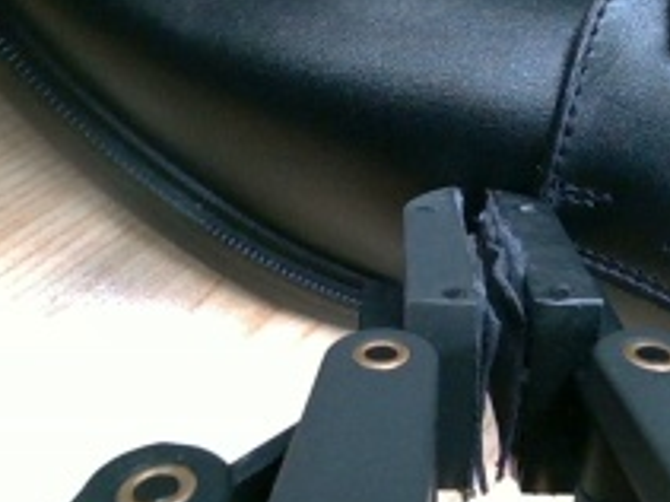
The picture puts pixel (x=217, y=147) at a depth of 4.7 inches.
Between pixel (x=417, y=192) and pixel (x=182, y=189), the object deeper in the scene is pixel (x=182, y=189).
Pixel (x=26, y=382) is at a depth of 5.0 inches.
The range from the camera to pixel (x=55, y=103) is 5.3 inches.
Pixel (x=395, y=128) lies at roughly 4.0 inches from the camera.
